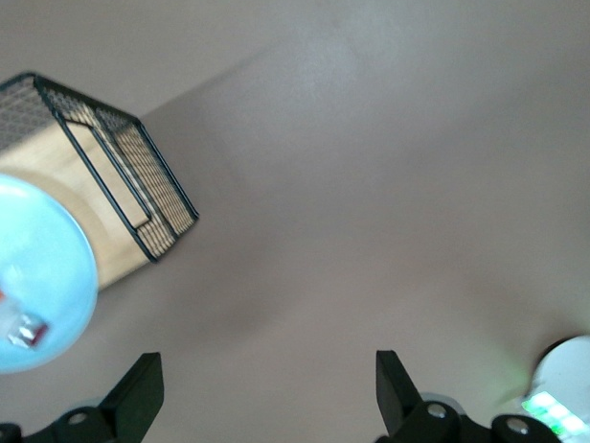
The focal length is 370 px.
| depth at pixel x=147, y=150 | 18.1 inches. |
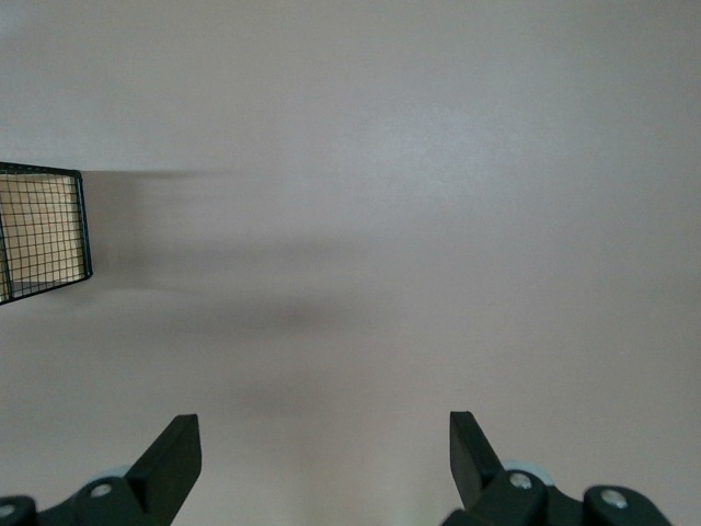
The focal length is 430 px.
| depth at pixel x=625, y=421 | 25.2 inches. |
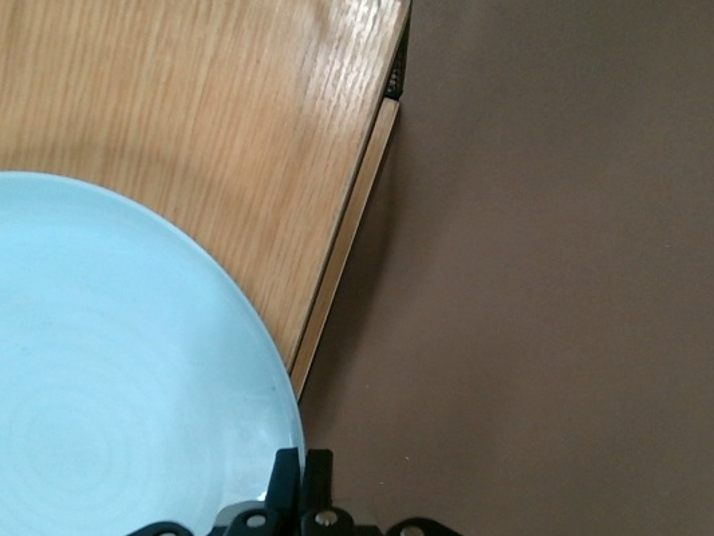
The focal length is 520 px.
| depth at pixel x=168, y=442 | 6.7 inches. |
